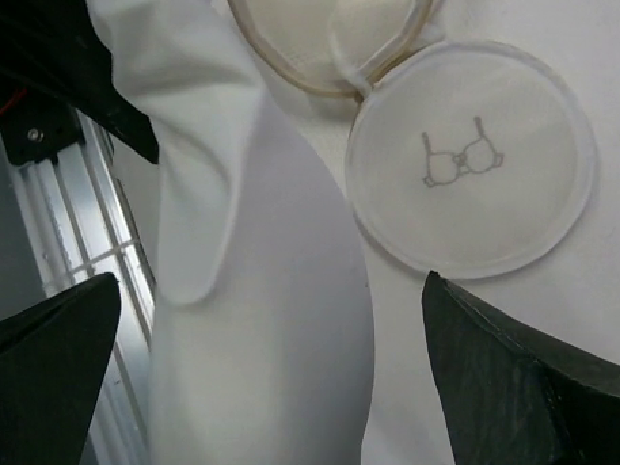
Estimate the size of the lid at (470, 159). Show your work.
Real size ≈ 16.4 cm
Endpoints: (383, 247), (555, 75)
Size in pixels = sqrt((555 - 383)^2 + (247 - 75)^2) = 243 px
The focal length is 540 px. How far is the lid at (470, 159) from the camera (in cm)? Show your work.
Distance = focal length * real size / size in pixels = 540 * 16.4 / 243 = 36.4 cm
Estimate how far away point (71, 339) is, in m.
0.116
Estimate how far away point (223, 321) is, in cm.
8.3
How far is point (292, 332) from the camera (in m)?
0.085
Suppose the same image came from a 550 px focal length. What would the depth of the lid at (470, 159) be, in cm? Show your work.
Distance = focal length * real size / size in pixels = 550 * 16.4 / 243 = 37.1 cm
